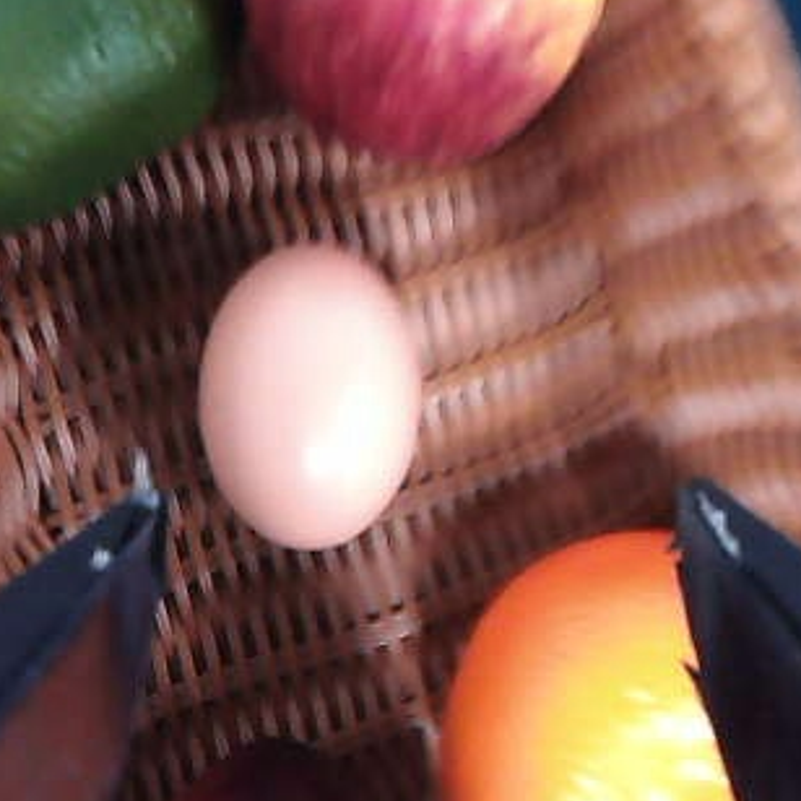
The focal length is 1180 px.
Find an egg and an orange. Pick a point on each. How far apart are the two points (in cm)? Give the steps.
Egg: pixel (310, 380), depth ≈ 22.3 cm
Orange: pixel (576, 739), depth ≈ 20.3 cm
Offset in the image plane ≈ 7.6 cm
Depth offset = 22.3 - 20.3 = 2.0 cm
Straight-line distance = √(offset in the image plane² + depth offset²) = √(7.6² + 2.0²) = 7.9 cm
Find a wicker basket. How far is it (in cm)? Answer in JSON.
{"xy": [646, 302], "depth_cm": 26.1}
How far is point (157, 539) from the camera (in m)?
0.12
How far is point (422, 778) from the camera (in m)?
0.25
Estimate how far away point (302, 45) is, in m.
0.21
